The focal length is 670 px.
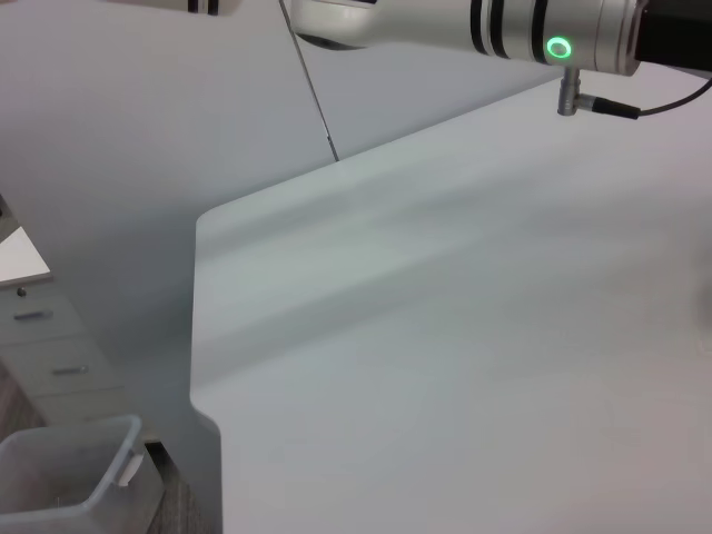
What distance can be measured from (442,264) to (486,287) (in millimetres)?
61

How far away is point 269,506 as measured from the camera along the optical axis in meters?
0.41

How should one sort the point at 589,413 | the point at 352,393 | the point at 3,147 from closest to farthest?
the point at 589,413
the point at 352,393
the point at 3,147

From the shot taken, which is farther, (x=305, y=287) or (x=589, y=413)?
(x=305, y=287)

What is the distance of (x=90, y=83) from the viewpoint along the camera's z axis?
76.1 cm

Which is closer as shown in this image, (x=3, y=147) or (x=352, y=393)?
(x=352, y=393)

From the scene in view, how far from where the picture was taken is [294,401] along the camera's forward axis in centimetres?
48.5

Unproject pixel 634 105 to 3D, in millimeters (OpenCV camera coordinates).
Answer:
(302, -182, 755)

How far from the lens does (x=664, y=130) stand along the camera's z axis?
680mm

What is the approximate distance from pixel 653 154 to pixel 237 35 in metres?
0.47

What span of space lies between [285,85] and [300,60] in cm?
3.4

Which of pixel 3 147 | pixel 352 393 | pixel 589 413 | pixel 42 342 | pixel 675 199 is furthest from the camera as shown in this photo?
pixel 42 342

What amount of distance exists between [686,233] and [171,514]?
130.8 centimetres

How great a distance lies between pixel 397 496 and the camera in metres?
0.38

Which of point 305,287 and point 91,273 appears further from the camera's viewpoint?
point 91,273

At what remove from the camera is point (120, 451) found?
4.693 ft

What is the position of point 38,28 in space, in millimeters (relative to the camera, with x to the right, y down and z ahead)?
(-345, -256, 723)

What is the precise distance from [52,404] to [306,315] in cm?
125.9

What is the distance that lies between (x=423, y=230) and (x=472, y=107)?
317mm

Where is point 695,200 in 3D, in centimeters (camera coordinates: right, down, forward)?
(27.2, -5.5, 55.5)

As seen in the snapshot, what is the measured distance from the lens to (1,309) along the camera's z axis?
1.45 m

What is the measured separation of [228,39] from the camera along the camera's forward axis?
2.547ft

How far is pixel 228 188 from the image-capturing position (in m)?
0.86
